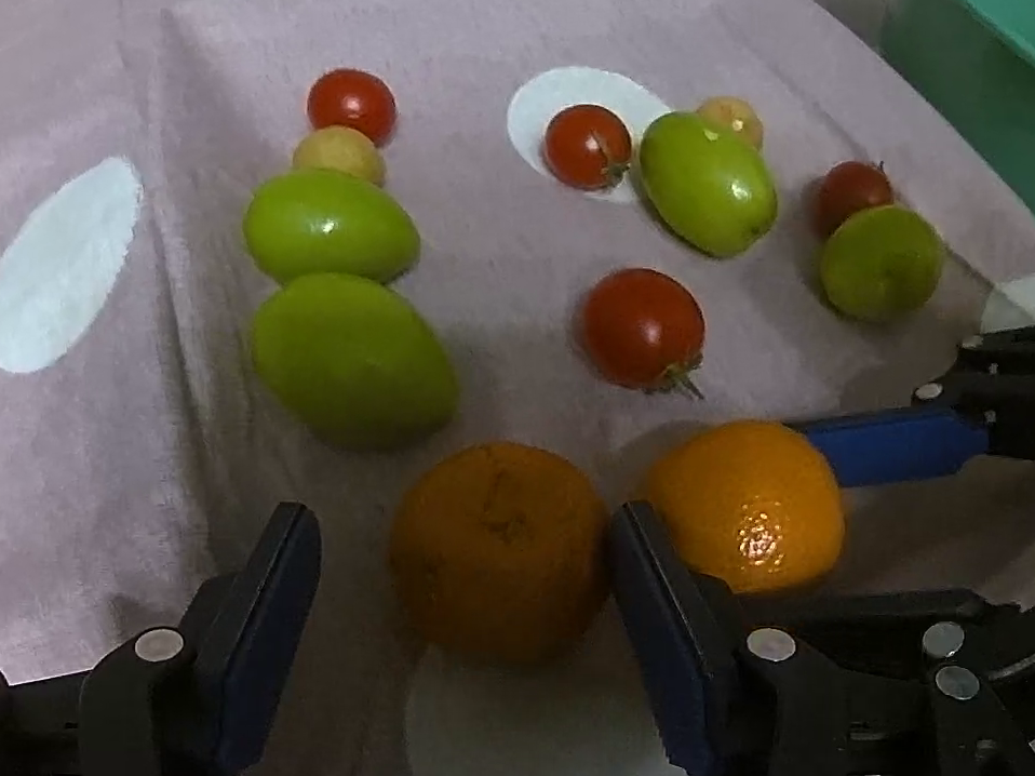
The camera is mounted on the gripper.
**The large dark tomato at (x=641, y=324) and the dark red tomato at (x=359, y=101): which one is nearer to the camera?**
large dark tomato

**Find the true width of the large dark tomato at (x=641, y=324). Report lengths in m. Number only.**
0.032

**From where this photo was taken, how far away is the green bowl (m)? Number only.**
0.170

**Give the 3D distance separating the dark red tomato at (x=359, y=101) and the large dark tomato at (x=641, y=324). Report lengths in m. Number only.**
0.115

